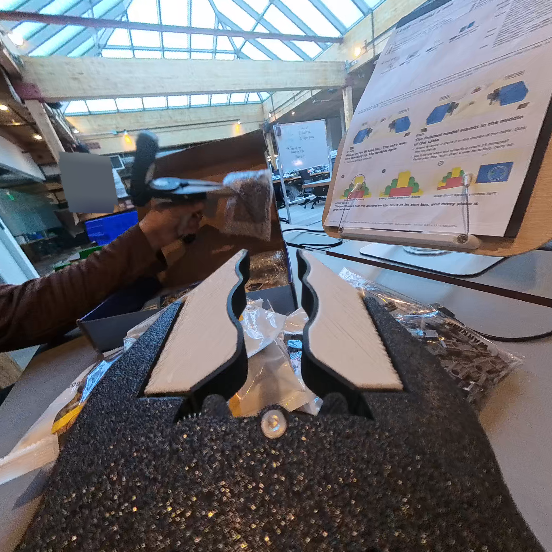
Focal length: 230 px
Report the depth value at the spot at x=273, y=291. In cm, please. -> 31.9
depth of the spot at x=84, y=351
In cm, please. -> 37.3
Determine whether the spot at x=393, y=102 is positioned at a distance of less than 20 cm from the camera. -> no
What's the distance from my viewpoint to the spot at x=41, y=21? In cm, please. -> 360.9
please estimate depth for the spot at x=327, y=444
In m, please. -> 0.048
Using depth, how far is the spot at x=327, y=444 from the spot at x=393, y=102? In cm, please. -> 53.4
